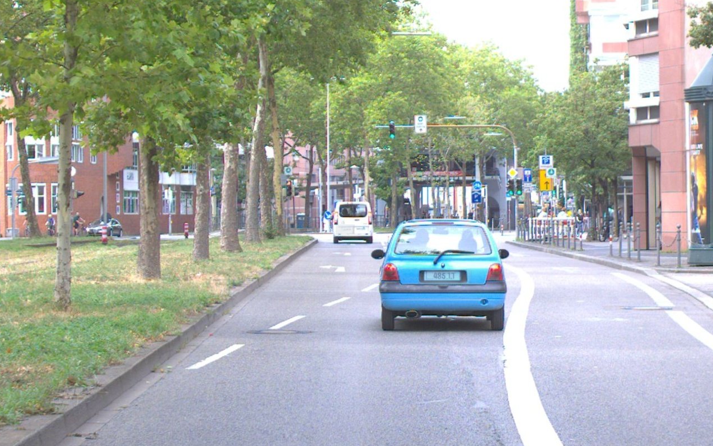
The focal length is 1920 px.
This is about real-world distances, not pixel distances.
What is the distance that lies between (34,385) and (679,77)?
155 ft

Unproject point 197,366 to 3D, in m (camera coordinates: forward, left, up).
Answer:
(18.45, 1.52, -1.37)

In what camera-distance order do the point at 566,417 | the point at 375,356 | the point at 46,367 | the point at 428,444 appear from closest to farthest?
the point at 428,444 < the point at 566,417 < the point at 46,367 < the point at 375,356

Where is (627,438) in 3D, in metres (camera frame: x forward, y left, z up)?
(12.86, -1.82, -1.44)

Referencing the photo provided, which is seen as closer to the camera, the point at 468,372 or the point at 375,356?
the point at 468,372

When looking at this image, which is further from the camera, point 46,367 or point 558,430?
point 46,367

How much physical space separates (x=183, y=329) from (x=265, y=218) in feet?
150

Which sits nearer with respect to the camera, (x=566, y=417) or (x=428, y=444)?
(x=428, y=444)

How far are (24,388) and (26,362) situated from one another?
210cm

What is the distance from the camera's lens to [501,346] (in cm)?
2097

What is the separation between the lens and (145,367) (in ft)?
54.4

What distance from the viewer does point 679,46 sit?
194ft

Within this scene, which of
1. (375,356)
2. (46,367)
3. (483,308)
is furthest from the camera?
(483,308)

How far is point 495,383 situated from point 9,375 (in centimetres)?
446

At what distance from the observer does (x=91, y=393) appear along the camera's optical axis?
14.2 meters

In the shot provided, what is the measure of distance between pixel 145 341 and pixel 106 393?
437 centimetres

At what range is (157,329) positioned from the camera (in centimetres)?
1977

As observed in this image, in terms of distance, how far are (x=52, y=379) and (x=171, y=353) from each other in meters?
3.79

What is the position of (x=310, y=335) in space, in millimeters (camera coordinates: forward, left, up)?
(22909, 543, -1335)

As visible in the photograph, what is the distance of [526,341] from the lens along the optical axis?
2192cm

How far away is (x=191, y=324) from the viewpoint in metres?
22.0

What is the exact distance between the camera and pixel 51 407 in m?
12.6

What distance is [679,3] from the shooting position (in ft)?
194
